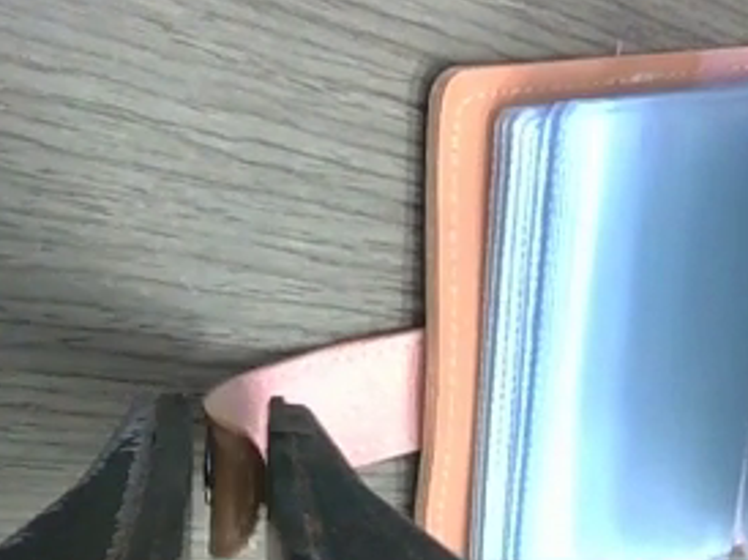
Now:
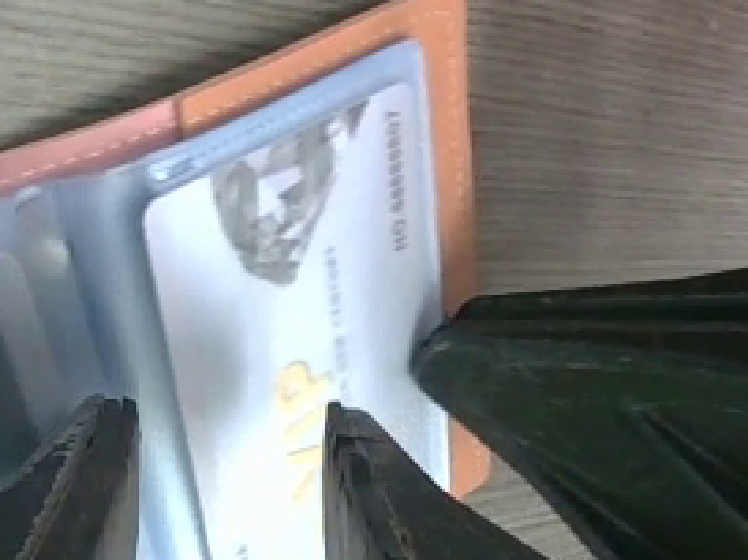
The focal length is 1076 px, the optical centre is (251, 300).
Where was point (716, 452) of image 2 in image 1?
out of view
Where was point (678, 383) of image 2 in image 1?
out of view
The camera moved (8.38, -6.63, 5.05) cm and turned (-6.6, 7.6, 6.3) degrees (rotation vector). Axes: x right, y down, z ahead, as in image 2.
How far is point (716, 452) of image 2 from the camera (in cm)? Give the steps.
Same point in image 1: out of view, so can't triangulate
Depth: about 16.5 cm
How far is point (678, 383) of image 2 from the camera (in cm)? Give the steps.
Same point in image 1: out of view, so can't triangulate
Depth: about 16.0 cm
